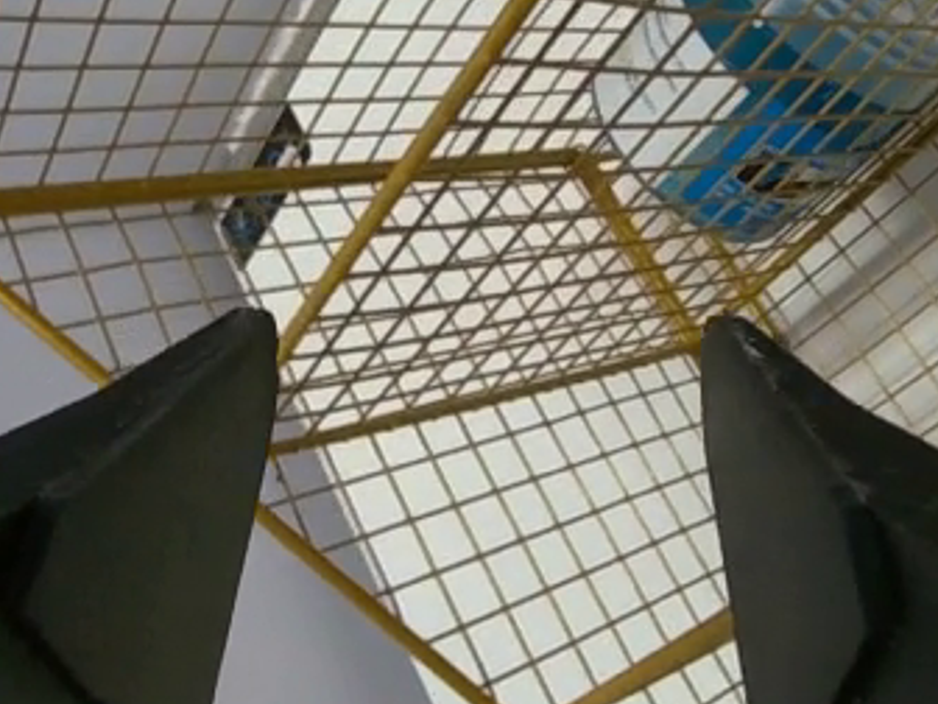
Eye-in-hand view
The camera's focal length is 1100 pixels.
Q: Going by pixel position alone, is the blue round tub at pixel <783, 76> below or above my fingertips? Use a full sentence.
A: In the photo, the blue round tub at pixel <783, 76> is above the fingertips.
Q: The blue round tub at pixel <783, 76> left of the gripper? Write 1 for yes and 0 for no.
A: 0
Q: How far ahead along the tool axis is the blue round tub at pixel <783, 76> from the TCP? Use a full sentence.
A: The approach-axis offset between the TCP and the blue round tub at pixel <783, 76> is 9.2 cm.
